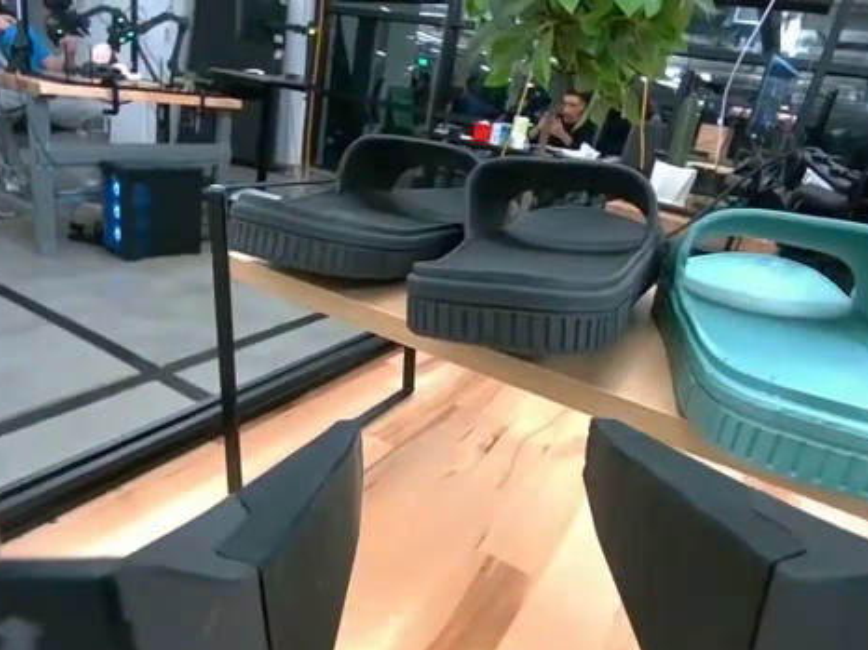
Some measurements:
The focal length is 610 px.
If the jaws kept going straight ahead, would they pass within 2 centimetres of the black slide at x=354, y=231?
No.
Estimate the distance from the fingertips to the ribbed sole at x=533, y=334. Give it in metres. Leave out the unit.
0.113
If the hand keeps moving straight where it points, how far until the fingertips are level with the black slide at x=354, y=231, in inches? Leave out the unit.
6.4
